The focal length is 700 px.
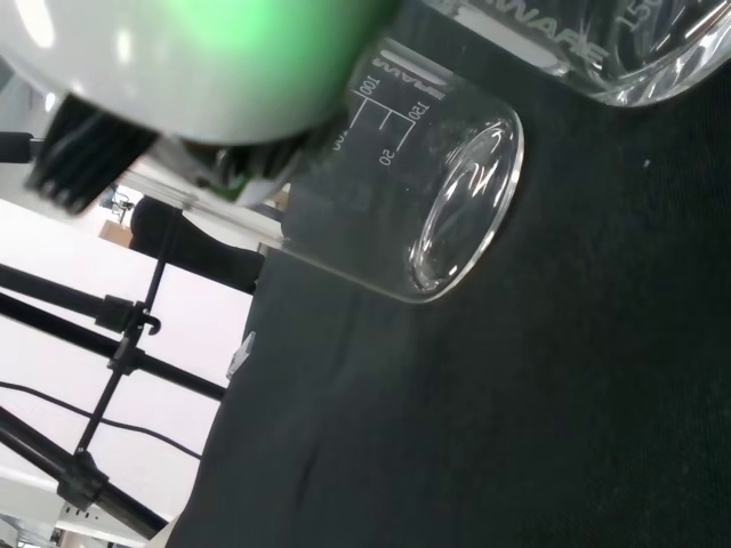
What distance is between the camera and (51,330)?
784mm

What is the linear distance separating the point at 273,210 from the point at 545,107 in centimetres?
7.7

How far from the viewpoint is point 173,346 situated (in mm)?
2189

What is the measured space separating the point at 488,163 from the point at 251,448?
199 millimetres

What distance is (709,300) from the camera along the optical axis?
3.91 inches

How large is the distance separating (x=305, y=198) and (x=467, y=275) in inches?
2.19

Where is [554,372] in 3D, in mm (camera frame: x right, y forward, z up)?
(34, 127, -18)

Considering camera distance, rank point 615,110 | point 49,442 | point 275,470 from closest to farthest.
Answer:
point 615,110 → point 275,470 → point 49,442

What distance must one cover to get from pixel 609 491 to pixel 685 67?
0.07 metres

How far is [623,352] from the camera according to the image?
0.367 feet

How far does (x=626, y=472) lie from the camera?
10.1cm

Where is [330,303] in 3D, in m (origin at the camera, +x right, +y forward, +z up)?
(-0.016, 0.303, -0.012)

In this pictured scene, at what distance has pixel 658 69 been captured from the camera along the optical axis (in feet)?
0.40

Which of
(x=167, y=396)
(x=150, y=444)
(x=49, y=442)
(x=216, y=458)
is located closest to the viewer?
(x=216, y=458)

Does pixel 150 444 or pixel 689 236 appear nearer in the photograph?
pixel 689 236

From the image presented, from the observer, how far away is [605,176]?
0.14 m

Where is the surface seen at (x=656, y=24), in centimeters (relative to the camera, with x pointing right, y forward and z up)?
(4.7, 11.5, 4.1)

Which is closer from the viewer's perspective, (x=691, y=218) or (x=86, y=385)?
(x=691, y=218)

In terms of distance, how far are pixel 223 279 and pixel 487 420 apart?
2677 millimetres

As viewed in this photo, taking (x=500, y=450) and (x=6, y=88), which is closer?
(x=500, y=450)

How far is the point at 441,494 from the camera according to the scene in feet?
0.48

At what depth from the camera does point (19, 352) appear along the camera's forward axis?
1.77 metres

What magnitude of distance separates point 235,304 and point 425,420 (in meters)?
2.29
